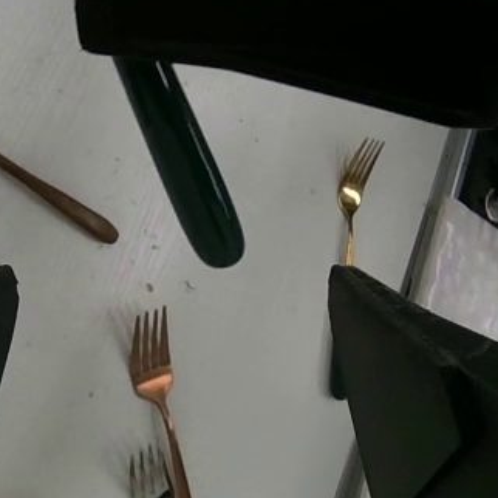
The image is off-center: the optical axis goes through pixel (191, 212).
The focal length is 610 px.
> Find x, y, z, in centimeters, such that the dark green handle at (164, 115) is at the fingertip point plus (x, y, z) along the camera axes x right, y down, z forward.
0.0, -3.9, -0.7
